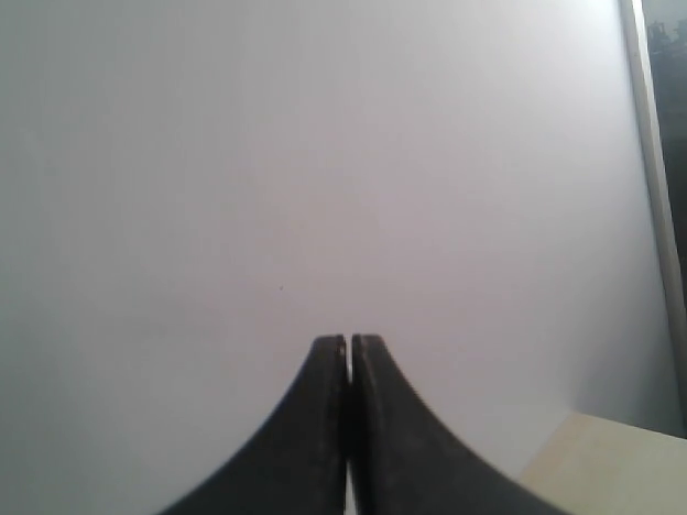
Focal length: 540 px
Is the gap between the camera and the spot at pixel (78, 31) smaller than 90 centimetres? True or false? True
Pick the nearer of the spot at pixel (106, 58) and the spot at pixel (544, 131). The spot at pixel (106, 58) is nearer.
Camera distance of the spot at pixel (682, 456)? I'd say 95.3 centimetres.
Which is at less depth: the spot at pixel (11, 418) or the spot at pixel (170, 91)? Should be the spot at pixel (11, 418).
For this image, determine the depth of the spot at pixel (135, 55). Looks like 55.2 centimetres.
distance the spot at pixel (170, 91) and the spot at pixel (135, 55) Somewhere around 4.7 centimetres.
